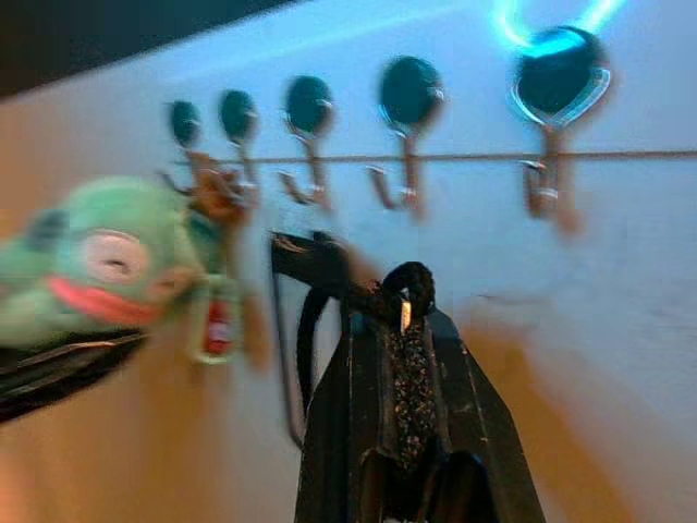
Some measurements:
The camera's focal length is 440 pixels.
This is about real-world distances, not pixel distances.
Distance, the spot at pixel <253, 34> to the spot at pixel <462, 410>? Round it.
6 inches

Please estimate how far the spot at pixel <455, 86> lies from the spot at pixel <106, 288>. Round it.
6 inches

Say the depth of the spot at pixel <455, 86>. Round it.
5 inches

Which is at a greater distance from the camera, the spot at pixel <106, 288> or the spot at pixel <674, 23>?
The spot at pixel <106, 288>

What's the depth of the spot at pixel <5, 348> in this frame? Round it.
7 inches

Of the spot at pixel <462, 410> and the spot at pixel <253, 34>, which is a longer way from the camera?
The spot at pixel <253, 34>

